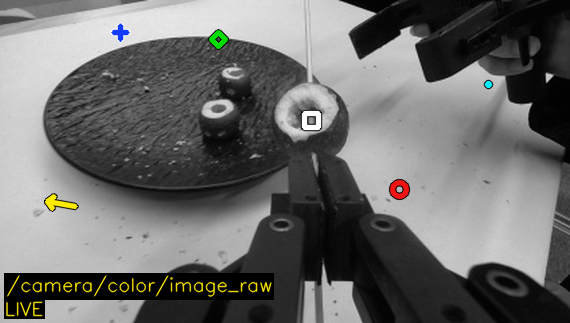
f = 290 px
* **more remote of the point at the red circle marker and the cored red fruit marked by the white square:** the point at the red circle marker
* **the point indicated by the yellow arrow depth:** 0.174 meters
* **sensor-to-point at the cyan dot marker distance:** 0.349 meters
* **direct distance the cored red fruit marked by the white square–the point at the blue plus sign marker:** 0.345 meters
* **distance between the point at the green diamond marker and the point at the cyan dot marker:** 0.320 meters
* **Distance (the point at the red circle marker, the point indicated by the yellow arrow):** 0.229 meters
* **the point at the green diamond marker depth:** 0.304 meters
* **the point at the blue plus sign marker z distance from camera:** 0.342 meters
